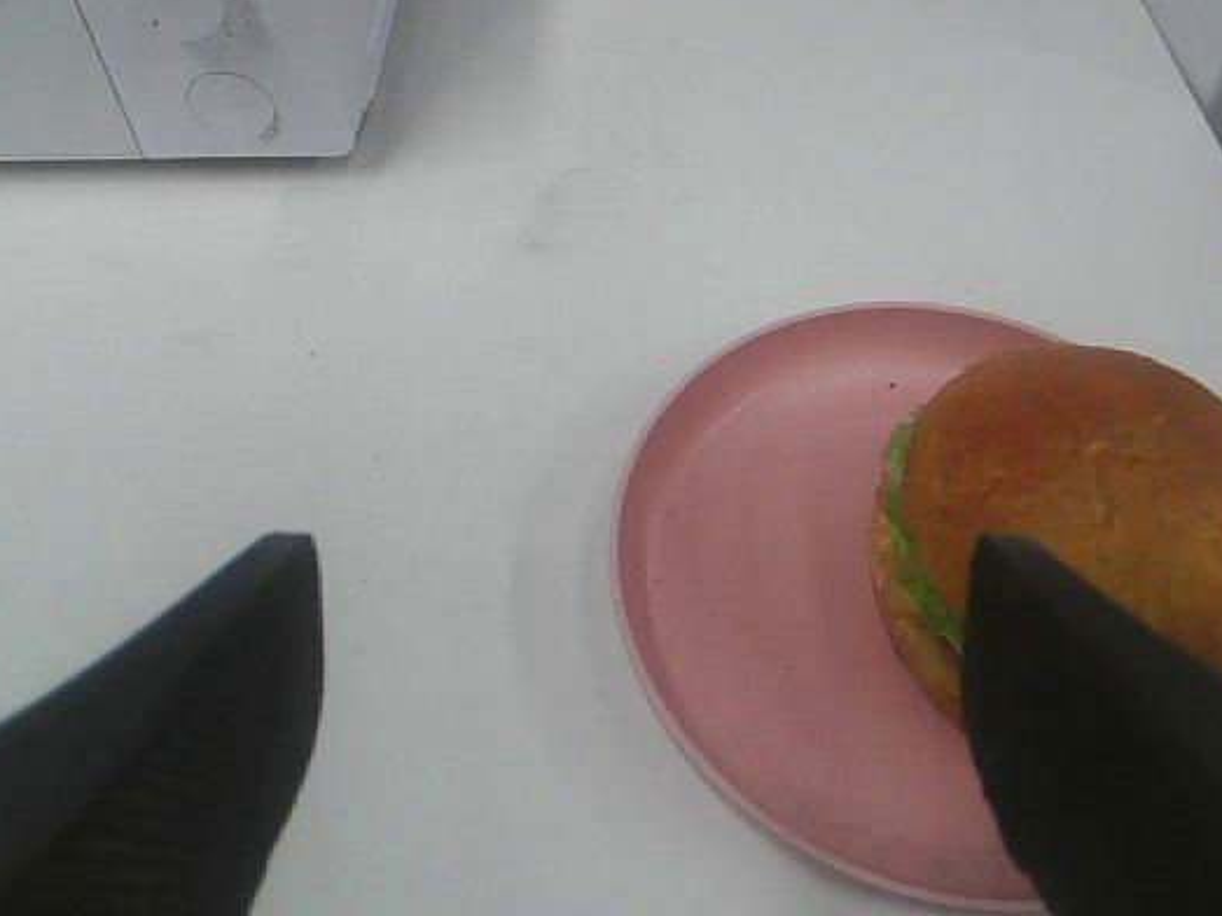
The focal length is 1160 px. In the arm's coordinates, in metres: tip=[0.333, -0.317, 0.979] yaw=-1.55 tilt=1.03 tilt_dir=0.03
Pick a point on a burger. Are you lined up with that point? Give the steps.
Burger: pixel (1087, 519)
Going straight down, the gripper lands: below the picture
Error right in the picture ≈ 0.112 m
Error up in the picture ≈ 0.089 m
Picture right, in the arm's axes = (cos(yaw), sin(yaw)) = (cos(-1.55), sin(-1.55)) = (0.021, -1.000)
Picture up, in the arm's axes = (-sin(yaw), cos(yaw)) = (1.000, 0.021)
Move = error right · picture right + error up · picture up = 0.112 · (0.021, -1.000) + 0.089 · (1.000, 0.021) = (0.091, -0.110) m
Goal = tip + move = (0.333, -0.317) + (0.091, -0.110) = (0.424, -0.427) m
Distance to move = √(0.091² + (-0.110)²) = 0.143 m
Lined up (within 0.02 m)? 0.143 ≥ 0.02, so no
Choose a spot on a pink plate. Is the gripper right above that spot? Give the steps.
Pink plate: pixel (753, 564)
Going straight down, the gripper lands: below the picture
Error right in the picture ≈ 0.039 m
Error up in the picture ≈ 0.123 m
Picture right, in the arm's axes = (cos(yaw), sin(yaw)) = (cos(-1.55), sin(-1.55)) = (0.021, -1.000)
Picture up, in the arm's axes = (-sin(yaw), cos(yaw)) = (1.000, 0.021)
Move = error right · picture right + error up · picture up = 0.039 · (0.021, -1.000) + 0.123 · (1.000, 0.021) = (0.124, -0.036) m
Goal = tip + move = (0.333, -0.317) + (0.124, -0.036) = (0.457, -0.353) m
Distance to move = √(0.124² + (-0.036)²) = 0.129 m
Lined up (within 0.02 m)? 0.129 ≥ 0.02, so no
